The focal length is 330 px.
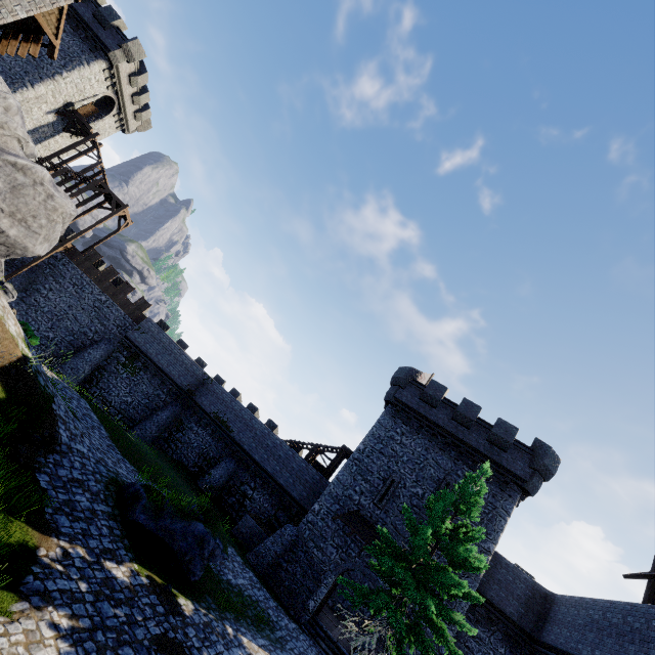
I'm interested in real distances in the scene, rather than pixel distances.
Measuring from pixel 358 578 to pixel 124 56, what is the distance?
48.8 metres

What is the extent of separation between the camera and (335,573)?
19344 millimetres

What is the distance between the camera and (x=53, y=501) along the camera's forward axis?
30.4 ft

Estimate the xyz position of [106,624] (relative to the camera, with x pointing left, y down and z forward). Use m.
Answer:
(4.88, 6.58, 7.25)

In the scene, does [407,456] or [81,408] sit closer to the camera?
[81,408]

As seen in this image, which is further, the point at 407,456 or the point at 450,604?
the point at 407,456

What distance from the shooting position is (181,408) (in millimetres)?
31688

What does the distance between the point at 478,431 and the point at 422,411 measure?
152 inches

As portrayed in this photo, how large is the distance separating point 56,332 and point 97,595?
2811 centimetres

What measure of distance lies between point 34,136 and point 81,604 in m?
39.7

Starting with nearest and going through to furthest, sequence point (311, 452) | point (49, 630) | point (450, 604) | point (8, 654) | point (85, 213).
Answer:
point (8, 654), point (49, 630), point (450, 604), point (311, 452), point (85, 213)

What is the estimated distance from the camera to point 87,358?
28266 mm

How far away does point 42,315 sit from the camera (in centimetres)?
2816

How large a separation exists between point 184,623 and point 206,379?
24.9 metres

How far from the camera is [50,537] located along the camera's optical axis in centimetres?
812

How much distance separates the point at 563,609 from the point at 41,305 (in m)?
42.0

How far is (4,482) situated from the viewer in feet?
26.0

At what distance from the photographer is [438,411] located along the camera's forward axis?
23734 millimetres

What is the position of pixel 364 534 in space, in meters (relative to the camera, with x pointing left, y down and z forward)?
(-2.27, 12.60, 19.91)

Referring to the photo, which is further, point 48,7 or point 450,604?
point 450,604

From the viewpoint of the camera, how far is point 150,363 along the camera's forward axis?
101 ft

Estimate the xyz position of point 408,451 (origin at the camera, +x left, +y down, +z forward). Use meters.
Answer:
(-5.68, 8.69, 22.88)

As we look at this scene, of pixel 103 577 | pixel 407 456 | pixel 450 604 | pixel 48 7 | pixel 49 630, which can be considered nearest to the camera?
pixel 49 630
